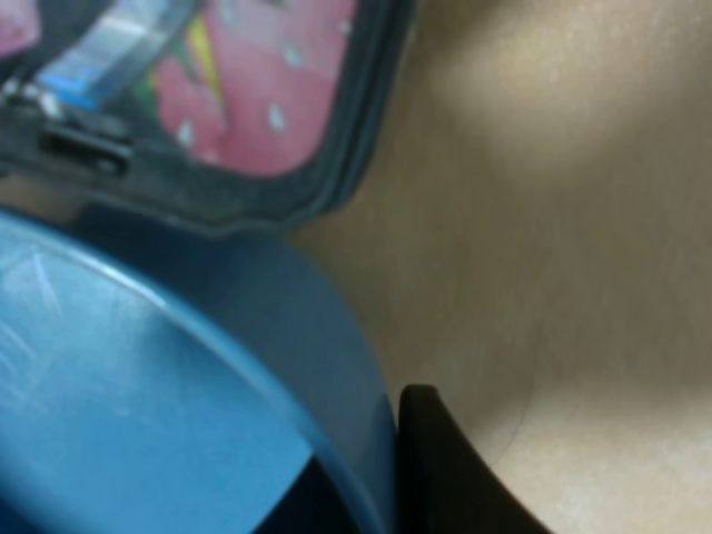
Out of the spot at pixel (152, 482) and the spot at pixel (433, 505), which one is the farther away? spot at pixel (152, 482)
Estimate depth: the spot at pixel (151, 483). Report lengths in centimetres. Roughly is fine. Just the number. 13
Could you check if the spot at pixel (513, 68) is closer to the camera than 8cm? Reply YES or NO. NO
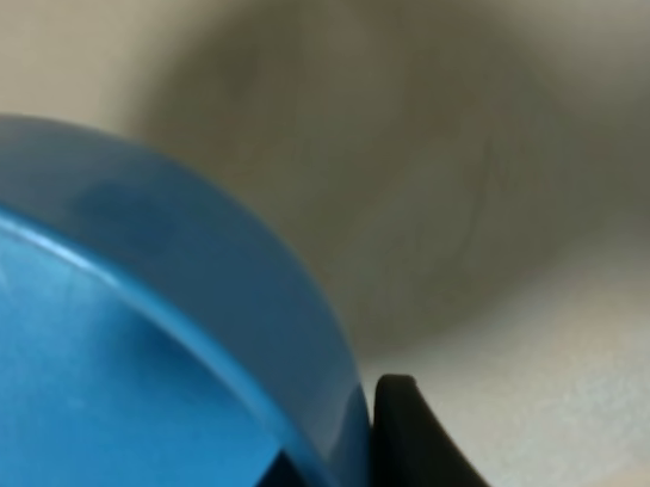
Out of the spot at pixel (496, 367) and the spot at pixel (130, 441), which one is the farther away? spot at pixel (496, 367)
Estimate depth: the spot at pixel (563, 236). Report lengths in centimetres. Roughly is fine. Just the number. 17
Could you check if the spot at pixel (474, 106) is closer to the camera than 40cm? Reply YES or NO. YES
